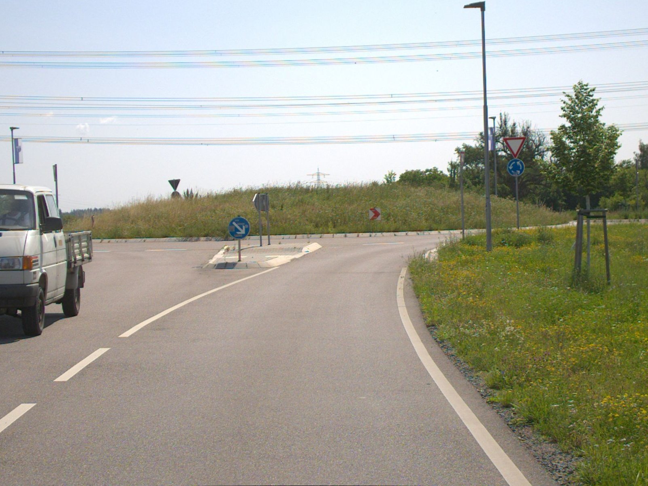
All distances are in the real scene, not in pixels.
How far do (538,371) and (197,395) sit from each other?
9.42ft

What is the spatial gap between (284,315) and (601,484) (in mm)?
12518

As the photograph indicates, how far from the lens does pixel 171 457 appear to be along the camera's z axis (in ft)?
28.2

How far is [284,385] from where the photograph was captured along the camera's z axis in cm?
1221

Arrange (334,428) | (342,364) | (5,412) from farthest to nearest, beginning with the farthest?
(342,364), (5,412), (334,428)

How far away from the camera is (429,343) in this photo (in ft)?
52.1

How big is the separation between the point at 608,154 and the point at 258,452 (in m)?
22.4

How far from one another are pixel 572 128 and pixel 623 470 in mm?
23807

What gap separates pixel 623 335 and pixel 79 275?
8.29m

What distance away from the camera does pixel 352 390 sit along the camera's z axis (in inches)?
464

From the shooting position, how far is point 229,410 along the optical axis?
10.7m

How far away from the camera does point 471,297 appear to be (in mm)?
21483

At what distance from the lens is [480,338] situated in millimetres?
14595

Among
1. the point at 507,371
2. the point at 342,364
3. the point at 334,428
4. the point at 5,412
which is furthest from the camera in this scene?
the point at 342,364

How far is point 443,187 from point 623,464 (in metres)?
60.2

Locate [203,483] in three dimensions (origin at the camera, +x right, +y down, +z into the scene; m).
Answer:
(-0.68, 1.35, 7.81)

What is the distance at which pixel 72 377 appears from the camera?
12899 millimetres

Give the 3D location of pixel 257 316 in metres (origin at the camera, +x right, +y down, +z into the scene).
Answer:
(-0.97, 1.05, 20.14)

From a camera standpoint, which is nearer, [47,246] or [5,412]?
[5,412]

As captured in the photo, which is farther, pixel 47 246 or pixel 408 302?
pixel 408 302

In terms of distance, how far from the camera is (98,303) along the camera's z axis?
2292 centimetres

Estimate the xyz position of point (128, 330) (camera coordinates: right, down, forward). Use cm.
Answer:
(-251, 112, 1777)

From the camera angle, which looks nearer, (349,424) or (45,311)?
(349,424)
